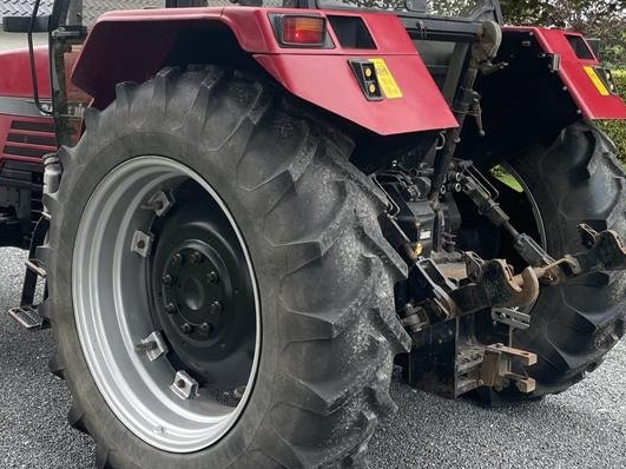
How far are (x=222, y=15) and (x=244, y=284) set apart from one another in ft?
2.99

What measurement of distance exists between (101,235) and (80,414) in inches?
23.6

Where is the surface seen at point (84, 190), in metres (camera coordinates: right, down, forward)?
(-0.75, -0.14, 2.81)

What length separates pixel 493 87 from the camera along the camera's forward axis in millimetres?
3420

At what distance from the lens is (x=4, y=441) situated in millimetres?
3197

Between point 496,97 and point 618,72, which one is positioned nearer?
point 496,97

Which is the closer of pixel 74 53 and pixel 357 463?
pixel 357 463

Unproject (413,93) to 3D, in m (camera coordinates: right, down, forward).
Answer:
(0.28, -0.40, 2.46)

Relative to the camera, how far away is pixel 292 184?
231 cm

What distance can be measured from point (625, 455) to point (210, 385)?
156 centimetres

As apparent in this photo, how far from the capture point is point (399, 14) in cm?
292

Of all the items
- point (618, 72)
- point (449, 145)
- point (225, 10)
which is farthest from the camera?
point (618, 72)

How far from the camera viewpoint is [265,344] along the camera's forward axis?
2.41 meters

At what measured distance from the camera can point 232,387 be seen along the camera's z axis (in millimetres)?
2980

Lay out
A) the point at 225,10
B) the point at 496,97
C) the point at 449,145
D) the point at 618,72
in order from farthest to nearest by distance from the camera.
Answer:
the point at 618,72 → the point at 496,97 → the point at 449,145 → the point at 225,10

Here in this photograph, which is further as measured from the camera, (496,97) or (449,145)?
(496,97)

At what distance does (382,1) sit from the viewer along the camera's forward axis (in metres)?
2.90

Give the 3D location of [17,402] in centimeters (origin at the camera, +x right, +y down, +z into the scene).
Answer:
(-121, 68, 356)

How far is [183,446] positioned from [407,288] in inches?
33.3

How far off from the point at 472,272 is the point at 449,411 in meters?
1.11

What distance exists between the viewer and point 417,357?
9.82 feet

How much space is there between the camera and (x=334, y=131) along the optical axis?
96.8 inches

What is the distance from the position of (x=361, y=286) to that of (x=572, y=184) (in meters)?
1.40
